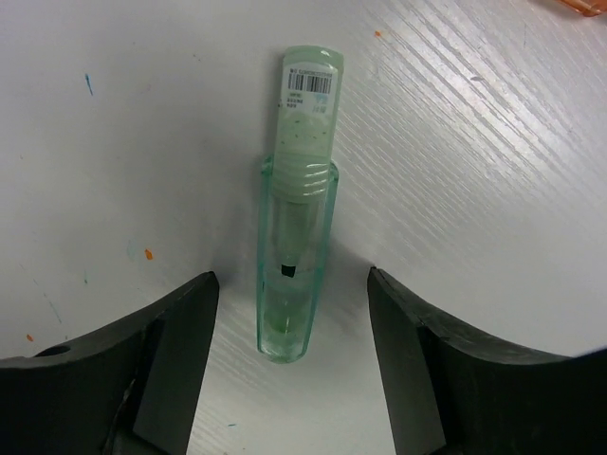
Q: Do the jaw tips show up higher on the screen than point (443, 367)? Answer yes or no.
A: Yes
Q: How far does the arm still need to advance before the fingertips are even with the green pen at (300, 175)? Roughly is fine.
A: ~0.02 m
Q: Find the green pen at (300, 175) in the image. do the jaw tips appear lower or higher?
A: Lower
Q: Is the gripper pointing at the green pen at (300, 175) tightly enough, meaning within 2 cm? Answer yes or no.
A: No
